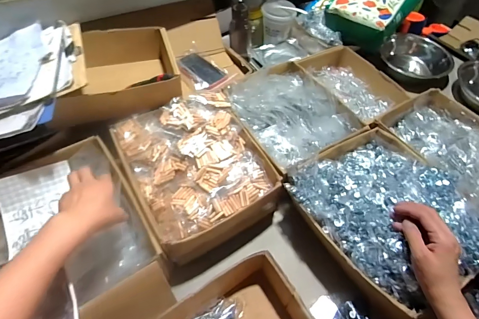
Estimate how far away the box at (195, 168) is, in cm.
65.6
